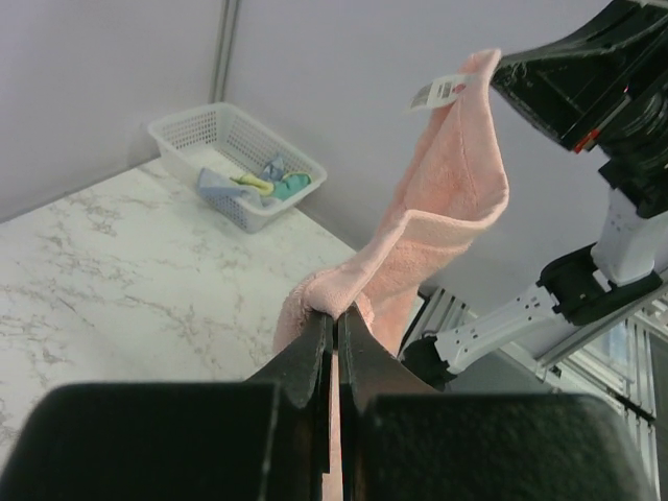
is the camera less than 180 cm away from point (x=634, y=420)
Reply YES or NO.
YES

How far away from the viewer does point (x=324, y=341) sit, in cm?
9.9 cm

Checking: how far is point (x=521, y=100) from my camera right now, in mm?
293 mm

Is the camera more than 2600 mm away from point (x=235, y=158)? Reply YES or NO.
NO

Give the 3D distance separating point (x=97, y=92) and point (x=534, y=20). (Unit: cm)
77.3 cm

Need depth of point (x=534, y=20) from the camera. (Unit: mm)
649 mm

